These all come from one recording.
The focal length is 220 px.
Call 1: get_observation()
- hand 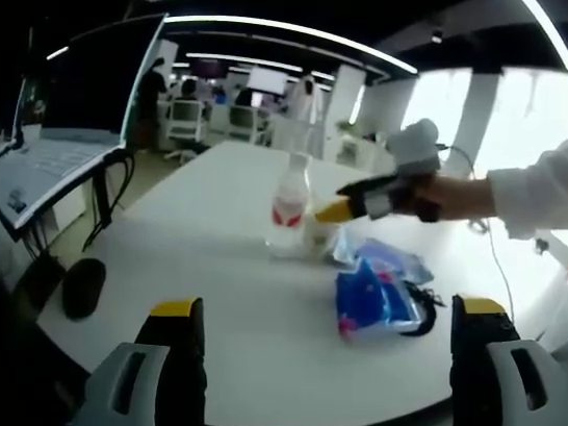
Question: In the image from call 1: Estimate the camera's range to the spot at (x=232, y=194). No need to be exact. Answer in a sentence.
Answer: The estimated depth of the spot at (x=232, y=194) from the camera is 0.57 metres.

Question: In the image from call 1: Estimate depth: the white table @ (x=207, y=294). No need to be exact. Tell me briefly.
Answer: The white table @ (x=207, y=294) is at a depth of 0.27 metres.

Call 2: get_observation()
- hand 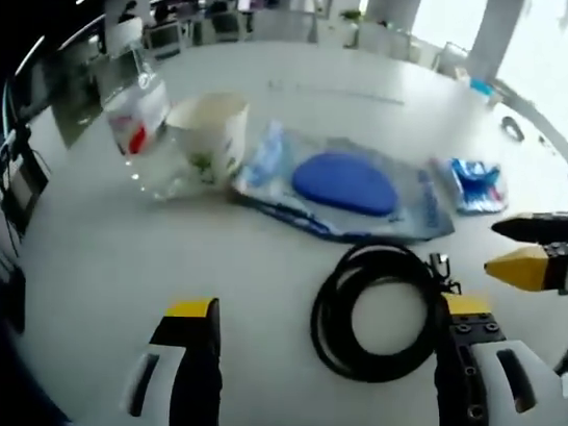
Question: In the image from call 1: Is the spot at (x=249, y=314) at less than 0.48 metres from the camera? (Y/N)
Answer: Y

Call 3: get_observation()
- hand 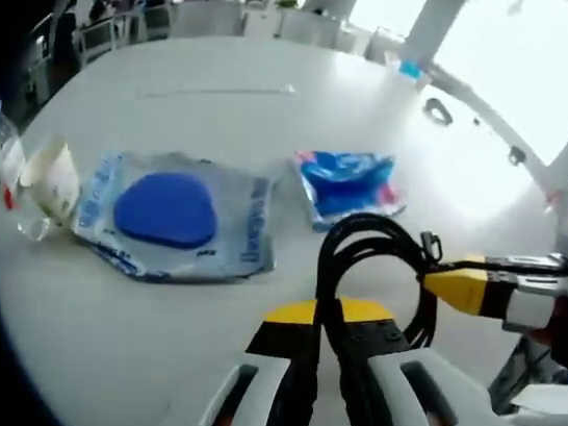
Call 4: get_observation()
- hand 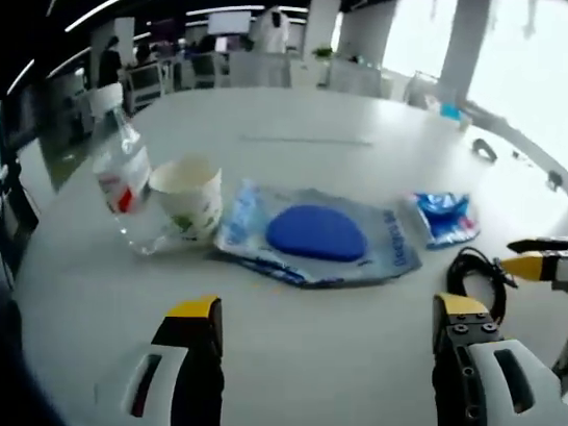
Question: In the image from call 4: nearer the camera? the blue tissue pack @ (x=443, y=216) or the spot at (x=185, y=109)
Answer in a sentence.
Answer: From the camera's viewpoint, the closer of the blue tissue pack @ (x=443, y=216) and the spot at (x=185, y=109) is the blue tissue pack @ (x=443, y=216).

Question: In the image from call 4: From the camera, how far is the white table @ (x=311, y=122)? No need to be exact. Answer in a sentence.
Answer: Looking through the camera, the white table @ (x=311, y=122) is about 0.54 metres away.

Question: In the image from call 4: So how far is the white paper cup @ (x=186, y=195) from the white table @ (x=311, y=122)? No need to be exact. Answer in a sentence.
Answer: The 3D distance between the white paper cup @ (x=186, y=195) and the white table @ (x=311, y=122) comes to 0.46 metres.

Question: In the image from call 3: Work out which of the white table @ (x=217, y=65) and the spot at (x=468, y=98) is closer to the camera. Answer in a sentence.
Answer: Of the two, the white table @ (x=217, y=65) and the spot at (x=468, y=98), the one nearest the camera is the white table @ (x=217, y=65).

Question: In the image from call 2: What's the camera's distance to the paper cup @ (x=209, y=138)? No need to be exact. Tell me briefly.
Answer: The camera depth at the paper cup @ (x=209, y=138) is 0.16 metres.

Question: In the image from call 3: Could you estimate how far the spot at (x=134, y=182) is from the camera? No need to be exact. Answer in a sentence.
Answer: The image puts the spot at (x=134, y=182) at a depth of 0.19 metres.

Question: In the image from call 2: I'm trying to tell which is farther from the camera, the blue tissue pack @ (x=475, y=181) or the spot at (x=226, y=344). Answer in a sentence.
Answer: Given the blue tissue pack @ (x=475, y=181) and the spot at (x=226, y=344), the farther one from the lens is the blue tissue pack @ (x=475, y=181).

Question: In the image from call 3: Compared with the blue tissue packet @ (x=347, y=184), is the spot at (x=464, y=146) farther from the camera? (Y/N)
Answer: Y

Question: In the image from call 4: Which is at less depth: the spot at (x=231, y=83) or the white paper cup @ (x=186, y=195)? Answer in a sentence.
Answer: Weighing the spot at (x=231, y=83) against the white paper cup @ (x=186, y=195) for camera distance, the nearer is the white paper cup @ (x=186, y=195).

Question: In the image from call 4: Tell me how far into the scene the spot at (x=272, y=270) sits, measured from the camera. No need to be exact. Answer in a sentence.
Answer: Seen from the camera, the spot at (x=272, y=270) lies at a depth of 0.21 metres.

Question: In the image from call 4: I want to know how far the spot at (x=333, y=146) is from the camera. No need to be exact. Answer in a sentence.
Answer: The image puts the spot at (x=333, y=146) at a depth of 0.44 metres.

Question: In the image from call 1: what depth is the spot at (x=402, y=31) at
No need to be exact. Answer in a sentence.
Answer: The estimated depth of the spot at (x=402, y=31) from the camera is 2.22 metres.

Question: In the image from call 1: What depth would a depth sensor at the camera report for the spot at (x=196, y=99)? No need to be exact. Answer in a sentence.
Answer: The range from the camera to the spot at (x=196, y=99) is 2.34 metres.

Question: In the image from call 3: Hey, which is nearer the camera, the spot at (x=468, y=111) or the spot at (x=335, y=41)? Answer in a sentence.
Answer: Of the two, the spot at (x=468, y=111) and the spot at (x=335, y=41), the one nearest the camera is the spot at (x=468, y=111).

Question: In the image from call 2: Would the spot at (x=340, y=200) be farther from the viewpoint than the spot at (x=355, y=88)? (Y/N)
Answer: N

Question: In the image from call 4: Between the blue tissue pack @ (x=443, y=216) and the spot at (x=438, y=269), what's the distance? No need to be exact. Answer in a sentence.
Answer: A string stretched from the blue tissue pack @ (x=443, y=216) to the spot at (x=438, y=269) would measure 0.09 metres.

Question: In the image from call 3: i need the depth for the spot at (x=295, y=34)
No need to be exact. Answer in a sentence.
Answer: Looking through the camera, the spot at (x=295, y=34) is about 1.10 metres away.

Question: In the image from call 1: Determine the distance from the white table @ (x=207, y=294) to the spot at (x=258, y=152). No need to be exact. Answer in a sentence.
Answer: A straight line from the white table @ (x=207, y=294) to the spot at (x=258, y=152) would be 0.86 metres long.

